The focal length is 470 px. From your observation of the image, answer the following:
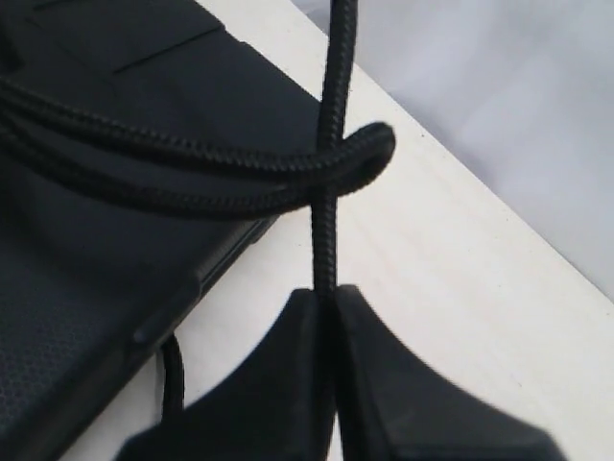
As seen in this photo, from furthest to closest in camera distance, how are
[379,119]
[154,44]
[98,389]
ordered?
[379,119], [154,44], [98,389]

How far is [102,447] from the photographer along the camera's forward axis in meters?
0.166

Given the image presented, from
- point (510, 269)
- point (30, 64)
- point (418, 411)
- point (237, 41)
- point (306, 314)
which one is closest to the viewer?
point (418, 411)

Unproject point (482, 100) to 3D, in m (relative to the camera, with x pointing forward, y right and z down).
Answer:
(0.410, 0.151, -0.096)

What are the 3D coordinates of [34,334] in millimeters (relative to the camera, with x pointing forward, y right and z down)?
(121, -69, 31)

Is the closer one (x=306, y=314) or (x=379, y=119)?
(x=306, y=314)

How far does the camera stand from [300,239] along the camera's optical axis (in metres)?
0.273

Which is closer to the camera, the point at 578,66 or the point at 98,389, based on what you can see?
the point at 98,389

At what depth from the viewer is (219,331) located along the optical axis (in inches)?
8.39

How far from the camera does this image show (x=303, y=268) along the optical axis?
261 mm

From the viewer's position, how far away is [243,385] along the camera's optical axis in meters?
0.071

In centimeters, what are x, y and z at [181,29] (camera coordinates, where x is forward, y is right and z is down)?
(22.5, -5.9, -8.6)

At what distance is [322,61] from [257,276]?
248mm

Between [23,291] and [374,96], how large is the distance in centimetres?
35.6

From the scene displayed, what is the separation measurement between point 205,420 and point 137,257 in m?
0.096

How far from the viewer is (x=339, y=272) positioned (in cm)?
27.1

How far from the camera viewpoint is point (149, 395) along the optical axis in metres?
0.183

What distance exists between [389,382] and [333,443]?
153 millimetres

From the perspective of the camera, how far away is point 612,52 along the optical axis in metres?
0.353

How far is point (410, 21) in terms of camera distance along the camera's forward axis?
0.418 meters

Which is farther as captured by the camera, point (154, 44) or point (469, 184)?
point (469, 184)

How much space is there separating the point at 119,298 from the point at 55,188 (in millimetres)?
41
